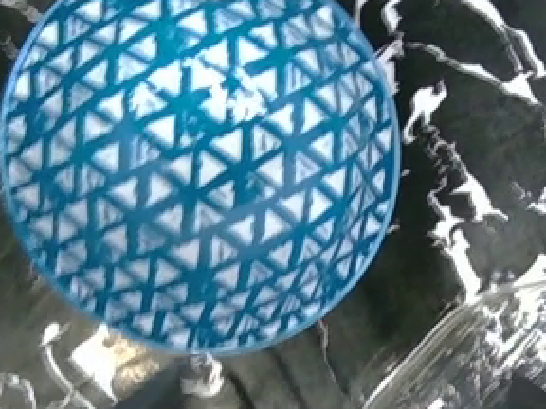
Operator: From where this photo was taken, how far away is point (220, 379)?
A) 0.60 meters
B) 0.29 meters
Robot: B)
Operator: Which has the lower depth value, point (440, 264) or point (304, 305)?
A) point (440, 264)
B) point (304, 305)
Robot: B)
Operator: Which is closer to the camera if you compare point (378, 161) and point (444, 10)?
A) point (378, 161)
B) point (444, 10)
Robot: A)
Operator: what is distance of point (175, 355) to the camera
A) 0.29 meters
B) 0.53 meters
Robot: A)
